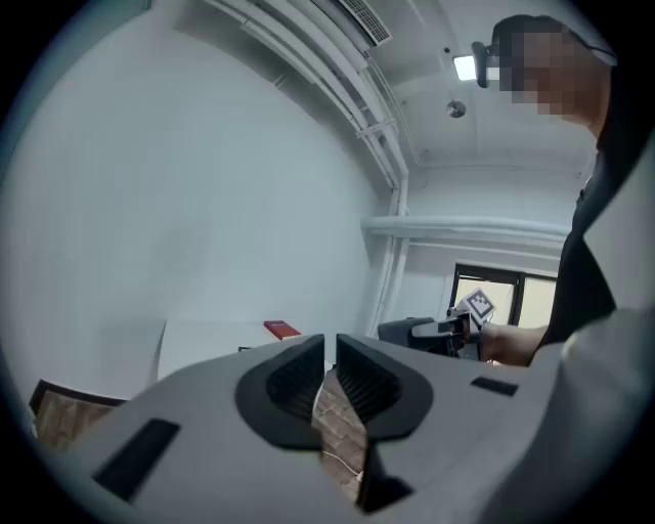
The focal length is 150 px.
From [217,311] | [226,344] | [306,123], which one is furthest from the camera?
[306,123]

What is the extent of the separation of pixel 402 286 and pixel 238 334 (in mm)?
1826

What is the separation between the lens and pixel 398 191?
1.93 m

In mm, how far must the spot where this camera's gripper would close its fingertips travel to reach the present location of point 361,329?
2151

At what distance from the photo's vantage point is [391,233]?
6.056ft

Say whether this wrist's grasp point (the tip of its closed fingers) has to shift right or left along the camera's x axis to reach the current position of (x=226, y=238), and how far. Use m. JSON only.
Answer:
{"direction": "left", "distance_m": 0.628}

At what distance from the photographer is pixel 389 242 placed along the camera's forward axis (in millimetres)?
1934

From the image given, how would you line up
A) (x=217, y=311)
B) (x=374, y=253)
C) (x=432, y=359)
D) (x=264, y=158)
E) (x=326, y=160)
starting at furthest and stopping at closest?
(x=374, y=253), (x=326, y=160), (x=264, y=158), (x=217, y=311), (x=432, y=359)

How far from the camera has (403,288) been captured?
6.035ft

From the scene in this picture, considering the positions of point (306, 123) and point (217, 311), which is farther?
point (306, 123)

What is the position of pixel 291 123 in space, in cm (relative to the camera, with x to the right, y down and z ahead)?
(-31.3, -114.8, 101.5)

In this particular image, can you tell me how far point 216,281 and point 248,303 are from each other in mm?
263

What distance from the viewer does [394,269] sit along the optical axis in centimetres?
186.2

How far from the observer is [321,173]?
1340mm

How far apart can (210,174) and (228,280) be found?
654 mm

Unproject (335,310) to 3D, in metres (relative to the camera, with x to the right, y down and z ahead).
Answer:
(0.074, 0.573, 1.710)

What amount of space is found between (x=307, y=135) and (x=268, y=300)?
1.45 m

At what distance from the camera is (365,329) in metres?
1.85

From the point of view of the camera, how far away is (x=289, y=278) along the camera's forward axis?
1.21 m

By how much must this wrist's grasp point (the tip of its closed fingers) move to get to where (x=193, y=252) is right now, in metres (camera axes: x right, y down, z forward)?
(-0.759, -0.100, 0.589)

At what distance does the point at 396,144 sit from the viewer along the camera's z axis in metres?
1.34

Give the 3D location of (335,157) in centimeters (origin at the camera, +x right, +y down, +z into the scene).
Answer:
(6.8, -109.7, 144.9)

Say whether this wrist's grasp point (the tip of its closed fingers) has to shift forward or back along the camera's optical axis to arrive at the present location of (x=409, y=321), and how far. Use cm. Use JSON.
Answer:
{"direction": "forward", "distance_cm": 18.1}

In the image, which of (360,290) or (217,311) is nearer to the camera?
(217,311)

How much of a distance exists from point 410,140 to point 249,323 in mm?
2617

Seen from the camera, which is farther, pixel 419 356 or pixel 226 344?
pixel 226 344

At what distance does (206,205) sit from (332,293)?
1.35 m
